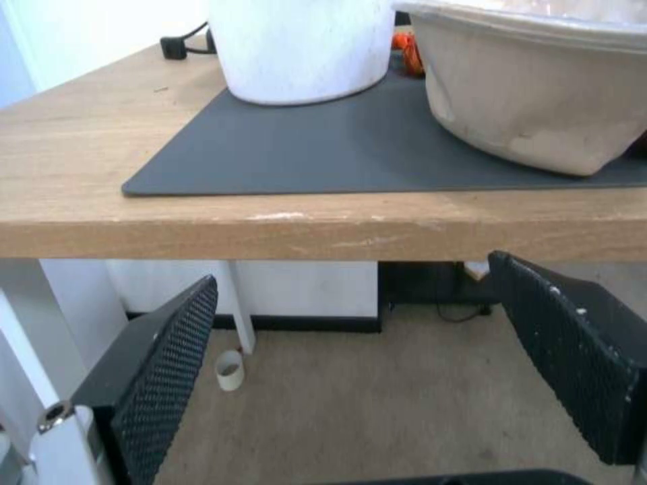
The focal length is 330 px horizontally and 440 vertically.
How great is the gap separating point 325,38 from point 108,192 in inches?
7.68

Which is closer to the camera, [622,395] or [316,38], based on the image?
[622,395]

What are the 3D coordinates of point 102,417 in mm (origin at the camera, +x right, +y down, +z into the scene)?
(-45, 26, 67)

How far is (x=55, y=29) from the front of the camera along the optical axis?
2.682 feet

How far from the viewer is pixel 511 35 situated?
151mm

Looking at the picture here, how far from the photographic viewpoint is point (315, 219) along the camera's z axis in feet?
0.60

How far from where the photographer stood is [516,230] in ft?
0.56

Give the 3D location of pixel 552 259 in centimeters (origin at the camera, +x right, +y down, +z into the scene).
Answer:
(12.0, 0.5, 17.4)

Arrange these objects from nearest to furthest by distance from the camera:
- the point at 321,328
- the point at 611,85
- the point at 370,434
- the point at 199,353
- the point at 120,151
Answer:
the point at 199,353 < the point at 611,85 < the point at 120,151 < the point at 370,434 < the point at 321,328

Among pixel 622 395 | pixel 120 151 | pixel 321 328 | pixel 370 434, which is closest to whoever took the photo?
pixel 622 395

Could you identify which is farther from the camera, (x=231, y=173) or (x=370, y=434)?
(x=370, y=434)

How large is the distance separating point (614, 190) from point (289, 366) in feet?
3.00

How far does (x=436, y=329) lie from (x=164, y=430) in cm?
107.7

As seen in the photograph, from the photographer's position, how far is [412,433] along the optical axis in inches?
33.08

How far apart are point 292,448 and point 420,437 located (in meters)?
0.33

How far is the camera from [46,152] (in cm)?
29.8

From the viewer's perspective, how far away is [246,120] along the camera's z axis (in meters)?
0.30

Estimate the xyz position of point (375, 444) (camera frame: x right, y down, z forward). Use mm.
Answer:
(125, 370, 826)

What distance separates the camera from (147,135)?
308 mm

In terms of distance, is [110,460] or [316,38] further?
[316,38]

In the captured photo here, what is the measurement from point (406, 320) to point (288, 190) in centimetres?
96.5

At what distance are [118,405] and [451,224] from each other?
15.6 cm

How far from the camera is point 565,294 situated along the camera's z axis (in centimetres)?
8.7
